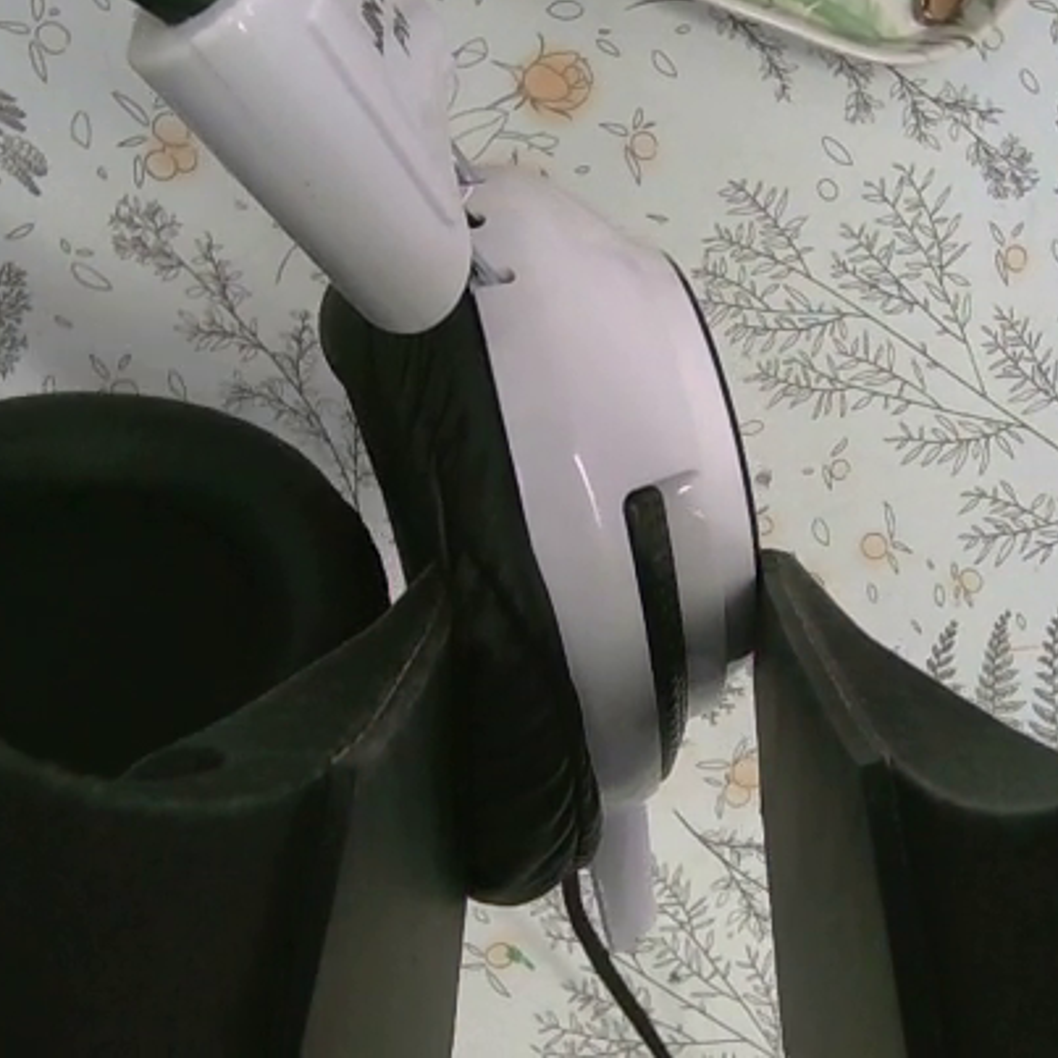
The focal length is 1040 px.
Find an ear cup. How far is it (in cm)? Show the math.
Location: (421, 389)
Edge pixels: (402, 338), (550, 888)
Span in pixels = sqrt((550 - 402)^2 + (888 - 338)^2) = 570 px
True span: about 7.2 cm
Distance from the camera = focal length * true span / span in pixels = 1040 * 7.2 / 570 = 13.1 cm
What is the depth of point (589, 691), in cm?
12.5
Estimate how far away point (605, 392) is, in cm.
12.3
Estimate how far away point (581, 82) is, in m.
0.288
